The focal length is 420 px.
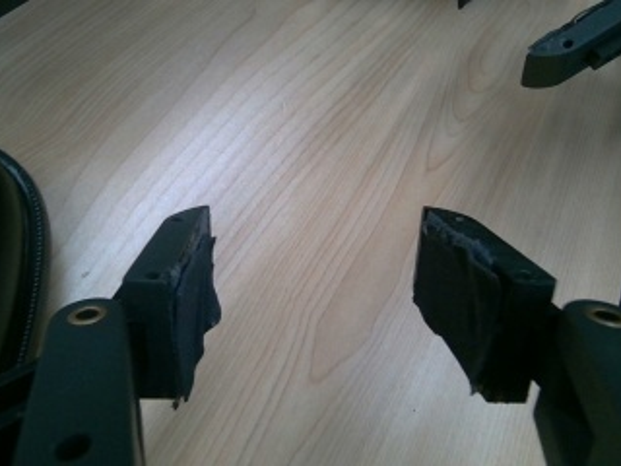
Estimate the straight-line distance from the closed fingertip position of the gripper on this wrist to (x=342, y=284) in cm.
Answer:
8.0

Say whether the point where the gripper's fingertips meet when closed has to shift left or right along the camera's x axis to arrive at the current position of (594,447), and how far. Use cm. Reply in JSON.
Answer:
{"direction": "right", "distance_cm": 3.6}

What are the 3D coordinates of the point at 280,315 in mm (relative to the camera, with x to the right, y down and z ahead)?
(-13, 34, 173)

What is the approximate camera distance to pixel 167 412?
5.69 inches

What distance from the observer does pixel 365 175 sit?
21.6cm

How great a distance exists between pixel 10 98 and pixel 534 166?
0.277 meters

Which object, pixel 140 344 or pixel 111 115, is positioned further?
pixel 111 115

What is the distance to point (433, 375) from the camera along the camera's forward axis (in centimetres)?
18.7

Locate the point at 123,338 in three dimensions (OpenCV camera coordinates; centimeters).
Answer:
(-2.9, 1.6, 6.2)

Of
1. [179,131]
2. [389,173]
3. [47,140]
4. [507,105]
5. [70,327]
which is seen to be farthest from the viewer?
[507,105]

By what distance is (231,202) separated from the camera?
7.24 inches

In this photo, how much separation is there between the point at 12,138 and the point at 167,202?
2.64 inches

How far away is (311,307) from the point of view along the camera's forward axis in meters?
0.179

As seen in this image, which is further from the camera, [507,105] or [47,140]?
[507,105]

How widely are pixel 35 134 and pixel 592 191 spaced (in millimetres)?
305

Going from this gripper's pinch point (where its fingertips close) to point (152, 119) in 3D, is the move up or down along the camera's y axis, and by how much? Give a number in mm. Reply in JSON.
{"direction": "up", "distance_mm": 54}

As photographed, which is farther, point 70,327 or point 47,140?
point 47,140

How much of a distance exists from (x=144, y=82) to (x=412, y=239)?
14.8 cm

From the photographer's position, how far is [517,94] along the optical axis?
284 mm

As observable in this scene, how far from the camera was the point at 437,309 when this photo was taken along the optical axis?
0.094 meters

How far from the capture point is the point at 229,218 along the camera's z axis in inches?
7.12

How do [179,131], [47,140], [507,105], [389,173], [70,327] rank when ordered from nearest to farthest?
[70,327] < [47,140] < [179,131] < [389,173] < [507,105]

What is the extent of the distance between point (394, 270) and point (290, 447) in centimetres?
8.9

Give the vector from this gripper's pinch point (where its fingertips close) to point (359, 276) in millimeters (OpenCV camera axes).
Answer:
(22, 18, 80)

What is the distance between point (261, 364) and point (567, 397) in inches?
4.51

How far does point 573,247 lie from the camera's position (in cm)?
24.7

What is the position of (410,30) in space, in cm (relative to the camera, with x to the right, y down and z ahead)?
(6.3, -12.9, 27.3)
